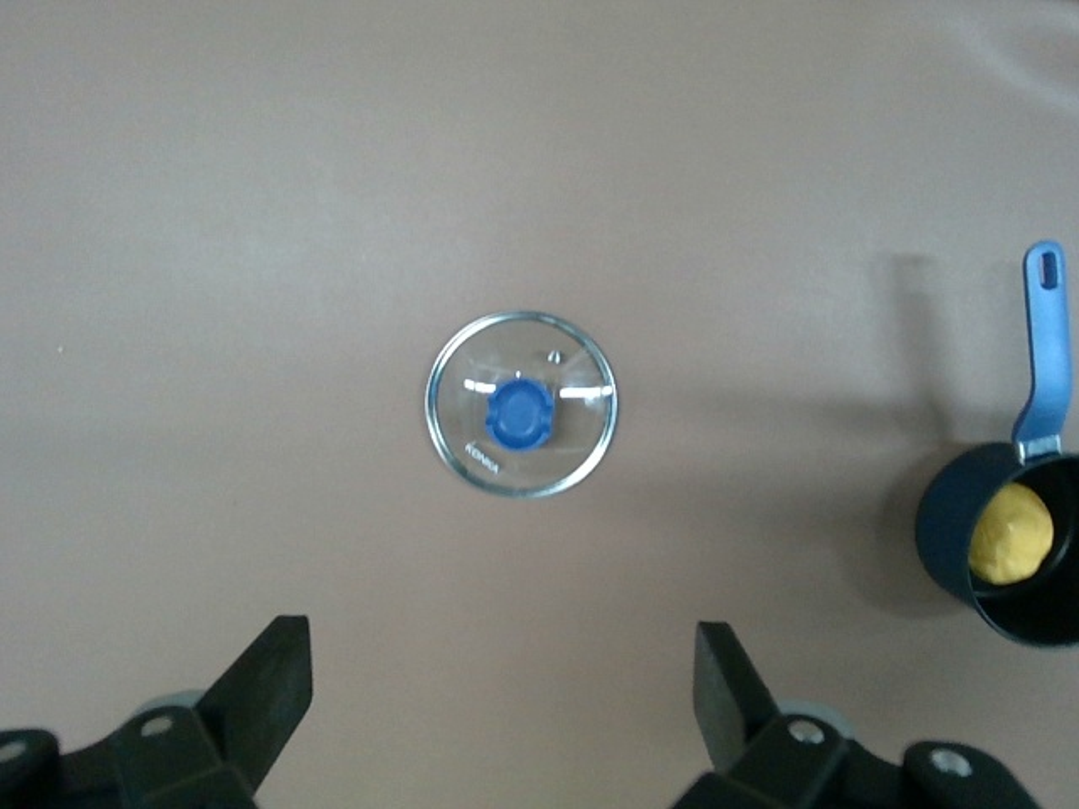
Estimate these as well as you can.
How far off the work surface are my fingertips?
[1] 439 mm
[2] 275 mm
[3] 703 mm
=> 1
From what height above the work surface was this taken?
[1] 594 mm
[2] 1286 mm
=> 1
